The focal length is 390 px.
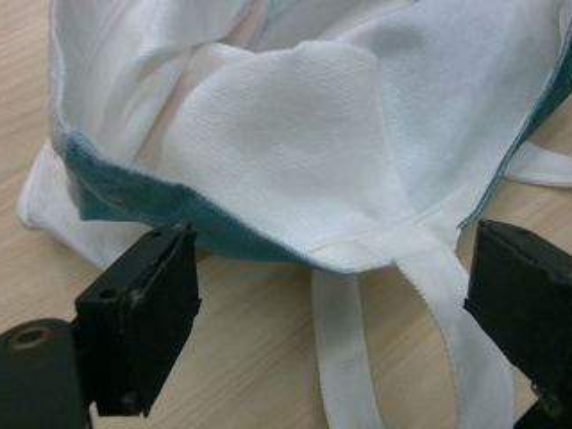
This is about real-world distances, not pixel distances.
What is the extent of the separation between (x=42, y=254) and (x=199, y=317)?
8.0 cm

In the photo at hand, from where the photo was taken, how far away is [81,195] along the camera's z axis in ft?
0.445

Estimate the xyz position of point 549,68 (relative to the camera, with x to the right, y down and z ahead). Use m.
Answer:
(0.121, -0.067, 0.171)

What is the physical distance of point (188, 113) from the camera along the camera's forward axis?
155 mm

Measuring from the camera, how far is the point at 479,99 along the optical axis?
16.8 centimetres

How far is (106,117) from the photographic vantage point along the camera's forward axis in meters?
0.154

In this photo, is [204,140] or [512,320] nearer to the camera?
[512,320]

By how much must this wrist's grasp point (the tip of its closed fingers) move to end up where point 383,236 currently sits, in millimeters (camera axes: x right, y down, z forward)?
(24, 1, 42)

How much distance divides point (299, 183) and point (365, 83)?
0.048 meters

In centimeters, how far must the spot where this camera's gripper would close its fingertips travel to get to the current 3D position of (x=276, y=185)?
5.5

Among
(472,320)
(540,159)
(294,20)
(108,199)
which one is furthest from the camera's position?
(294,20)

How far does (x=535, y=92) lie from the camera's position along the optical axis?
172 millimetres

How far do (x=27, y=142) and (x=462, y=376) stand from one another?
22.6cm

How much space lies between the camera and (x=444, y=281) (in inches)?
4.16

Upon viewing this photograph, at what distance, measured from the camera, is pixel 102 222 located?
0.173 metres

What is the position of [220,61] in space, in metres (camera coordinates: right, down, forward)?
(-0.026, -0.062, 0.158)

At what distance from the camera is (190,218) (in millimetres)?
125

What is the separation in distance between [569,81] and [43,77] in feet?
0.888

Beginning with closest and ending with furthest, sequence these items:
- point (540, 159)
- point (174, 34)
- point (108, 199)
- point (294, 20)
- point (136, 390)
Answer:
point (136, 390), point (108, 199), point (174, 34), point (540, 159), point (294, 20)

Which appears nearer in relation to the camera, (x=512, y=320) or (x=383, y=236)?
(x=512, y=320)

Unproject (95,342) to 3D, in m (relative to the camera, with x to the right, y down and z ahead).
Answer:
(-0.033, 0.022, 0.069)

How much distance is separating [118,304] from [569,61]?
0.605ft

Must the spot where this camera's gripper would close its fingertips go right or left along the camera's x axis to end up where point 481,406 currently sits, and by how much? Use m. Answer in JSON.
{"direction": "right", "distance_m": 0.032}

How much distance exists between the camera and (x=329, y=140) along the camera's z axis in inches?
6.19

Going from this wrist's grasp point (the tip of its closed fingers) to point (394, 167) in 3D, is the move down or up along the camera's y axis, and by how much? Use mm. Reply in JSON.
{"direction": "up", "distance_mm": 28}

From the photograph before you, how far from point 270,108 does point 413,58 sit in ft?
0.212

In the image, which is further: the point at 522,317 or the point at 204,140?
the point at 204,140
